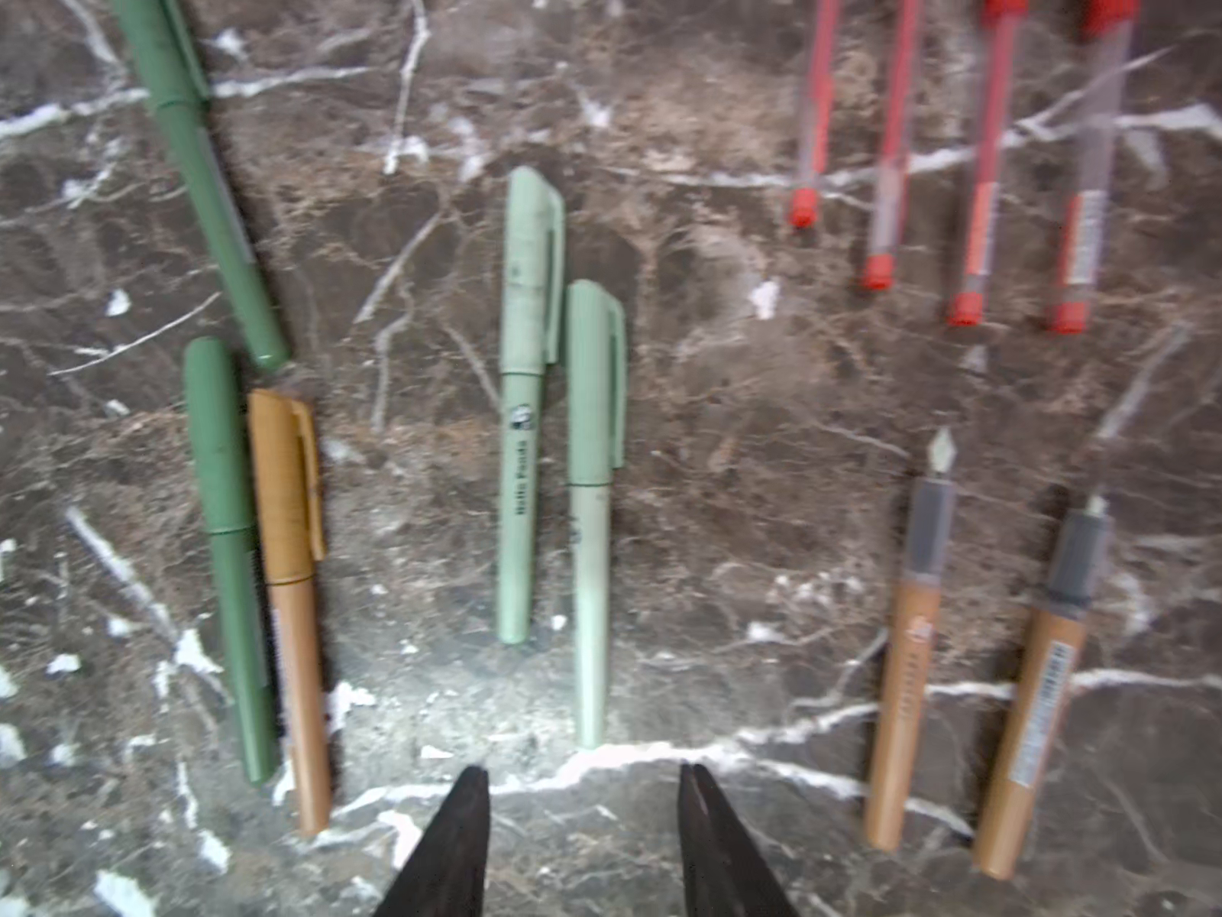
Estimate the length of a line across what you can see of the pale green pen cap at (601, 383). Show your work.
Real size ~ 1.8 cm
Endpoints: (568, 383), (625, 383)
Apparent size = 625 - 568 = 57 px
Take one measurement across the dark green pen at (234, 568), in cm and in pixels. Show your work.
Real size ~ 13.8 cm
Endpoints: (205, 337), (261, 782)
Apparent size = sqrt((261 - 205)**2 + (782 - 337)**2) = 449 px
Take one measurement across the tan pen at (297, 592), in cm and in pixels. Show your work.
Real size ~ 13.6 cm
Endpoints: (278, 395), (321, 829)
Apparent size = sqrt((321 - 278)**2 + (829 - 395)**2) = 436 px
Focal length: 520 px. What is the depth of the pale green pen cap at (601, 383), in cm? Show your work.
Depth = focal length * real size / apparent size = 520 * 1.8 / 57 = 16.4 cm
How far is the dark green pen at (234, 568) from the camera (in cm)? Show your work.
Depth = focal length * real size / apparent size = 520 * 13.8 / 449 = 16.0 cm
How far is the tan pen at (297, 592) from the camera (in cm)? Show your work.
Depth = focal length * real size / apparent size = 520 * 13.6 / 436 = 16.2 cm
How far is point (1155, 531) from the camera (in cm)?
16.1
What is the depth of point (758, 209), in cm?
16.3
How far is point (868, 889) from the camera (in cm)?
17.1
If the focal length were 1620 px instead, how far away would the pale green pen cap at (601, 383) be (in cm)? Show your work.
Depth = focal length * real size / apparent size = 1620 * 1.8 / 57 = 51.2 cm
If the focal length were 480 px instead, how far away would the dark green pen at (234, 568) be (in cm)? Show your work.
Depth = focal length * real size / apparent size = 480 * 13.8 / 449 = 14.8 cm
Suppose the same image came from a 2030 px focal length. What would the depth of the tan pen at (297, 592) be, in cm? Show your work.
Depth = focal length * real size / apparent size = 2030 * 13.6 / 436 = 63.3 cm
